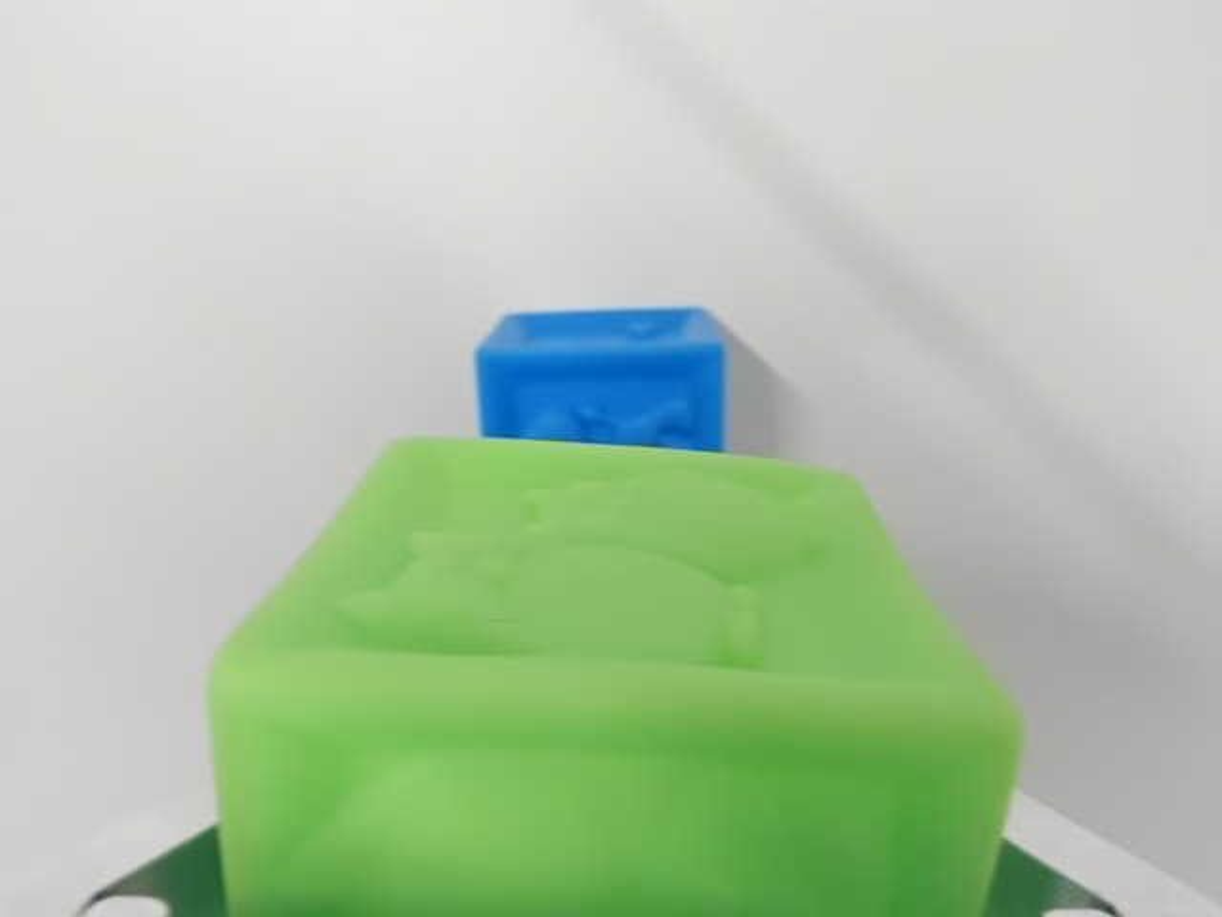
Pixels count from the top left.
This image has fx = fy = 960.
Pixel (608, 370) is 0.052 metres above the table.
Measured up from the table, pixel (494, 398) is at 0.053 metres.
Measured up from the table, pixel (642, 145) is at 0.000 metres.
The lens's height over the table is 0.256 metres.
